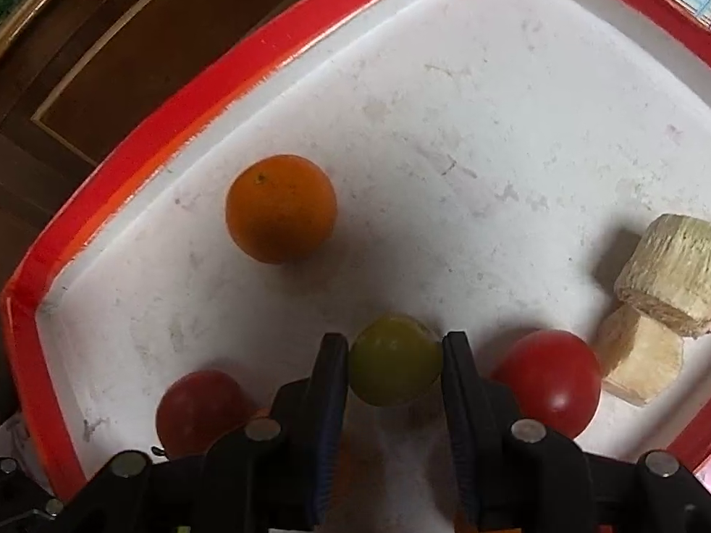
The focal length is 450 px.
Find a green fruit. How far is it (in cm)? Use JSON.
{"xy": [394, 361], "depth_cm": 10.7}
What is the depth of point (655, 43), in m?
0.14
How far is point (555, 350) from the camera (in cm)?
10.3
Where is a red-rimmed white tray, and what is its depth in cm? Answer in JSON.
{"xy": [498, 100], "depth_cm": 15.5}
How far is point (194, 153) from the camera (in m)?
0.17
